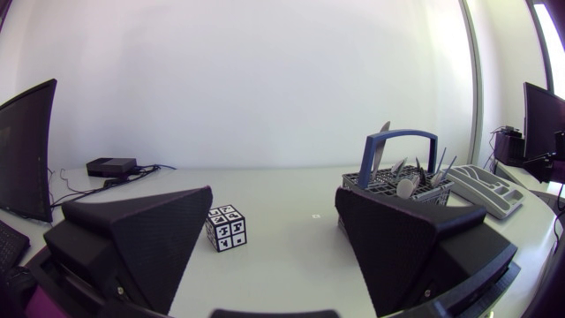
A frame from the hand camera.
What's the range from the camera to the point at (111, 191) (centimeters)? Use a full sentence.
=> The point at (111, 191) sits 49.8 centimeters from the camera.
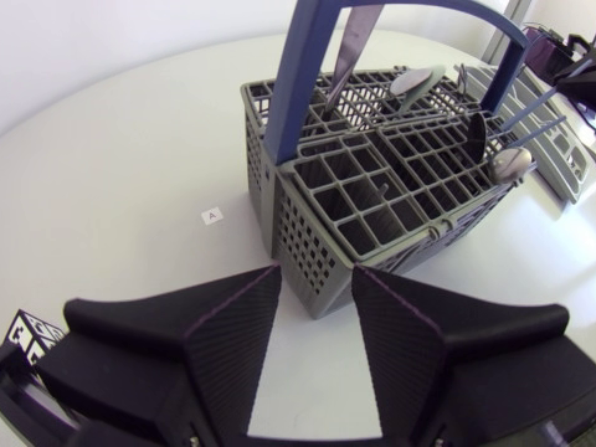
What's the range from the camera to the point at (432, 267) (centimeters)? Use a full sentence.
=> The point at (432, 267) sits 25.3 centimeters from the camera.
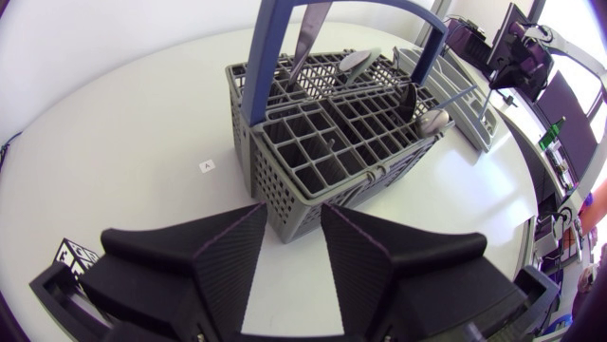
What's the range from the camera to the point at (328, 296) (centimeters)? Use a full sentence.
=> The point at (328, 296) sits 18.5 centimeters from the camera.
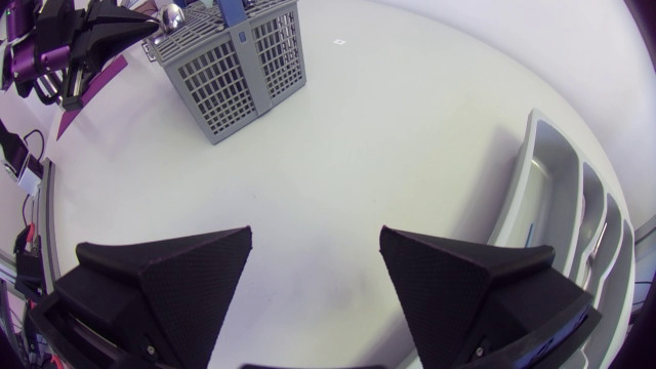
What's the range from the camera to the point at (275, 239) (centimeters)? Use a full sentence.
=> The point at (275, 239) sits 18.7 centimeters from the camera.
